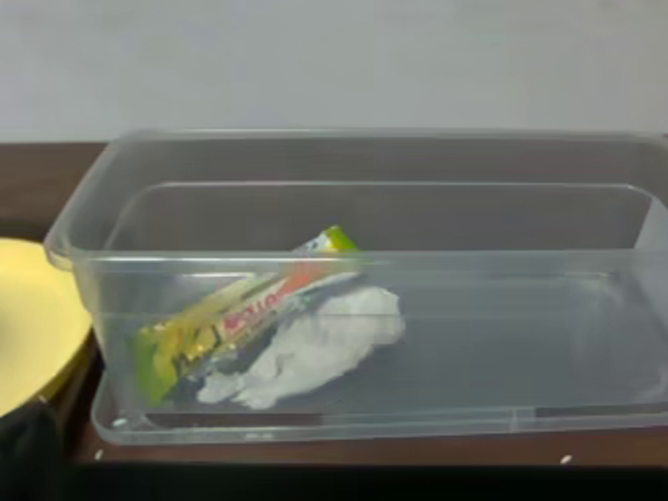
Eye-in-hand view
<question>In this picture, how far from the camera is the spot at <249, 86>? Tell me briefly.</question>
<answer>Depth: 23.1 inches.</answer>
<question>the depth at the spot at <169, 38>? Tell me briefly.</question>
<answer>Depth: 22.1 inches.</answer>
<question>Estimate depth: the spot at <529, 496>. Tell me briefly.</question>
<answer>It's about 9.8 inches away.</answer>
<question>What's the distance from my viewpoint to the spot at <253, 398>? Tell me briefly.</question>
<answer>12.2 inches.</answer>
